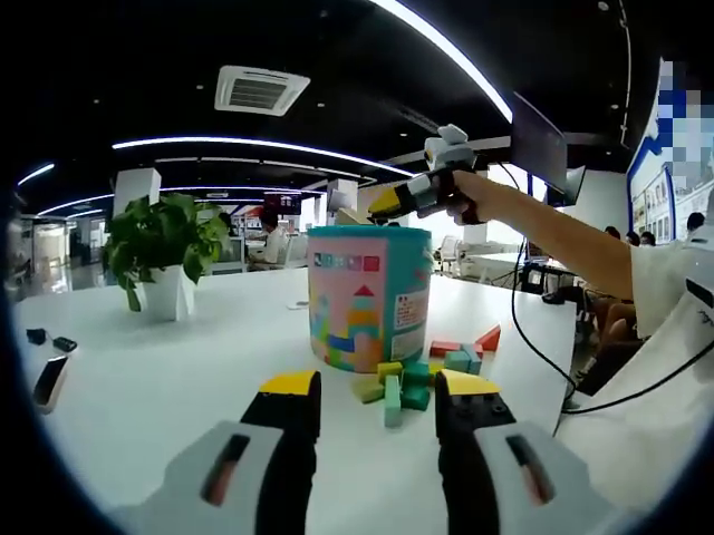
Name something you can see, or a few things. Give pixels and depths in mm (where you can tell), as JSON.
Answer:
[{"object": "white table", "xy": [167, 379]}, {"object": "tall toy bucket", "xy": [368, 295], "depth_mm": 295}, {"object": "potted green plant", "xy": [167, 251]}]

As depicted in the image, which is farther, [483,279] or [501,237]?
[501,237]

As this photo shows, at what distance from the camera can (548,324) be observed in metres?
0.460

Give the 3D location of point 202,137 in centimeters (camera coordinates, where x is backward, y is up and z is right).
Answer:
(-262.9, 218.5, -276.6)

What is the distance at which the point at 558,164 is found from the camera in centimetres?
86.8

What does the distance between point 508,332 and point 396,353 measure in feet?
0.962

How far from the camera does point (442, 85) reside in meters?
2.228

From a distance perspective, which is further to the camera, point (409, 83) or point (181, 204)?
point (409, 83)

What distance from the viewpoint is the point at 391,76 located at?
2137 mm

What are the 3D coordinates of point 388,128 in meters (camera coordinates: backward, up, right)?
(-3.706, 2.585, 0.310)

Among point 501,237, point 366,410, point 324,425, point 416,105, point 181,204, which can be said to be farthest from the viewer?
point 501,237

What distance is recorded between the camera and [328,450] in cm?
17.1

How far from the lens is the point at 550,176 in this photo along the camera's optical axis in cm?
86.5

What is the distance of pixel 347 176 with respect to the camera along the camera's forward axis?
6.193 m

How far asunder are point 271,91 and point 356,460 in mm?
2843

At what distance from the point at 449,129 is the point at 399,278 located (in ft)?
0.804

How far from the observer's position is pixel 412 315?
12.46 inches

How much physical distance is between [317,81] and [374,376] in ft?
10.564
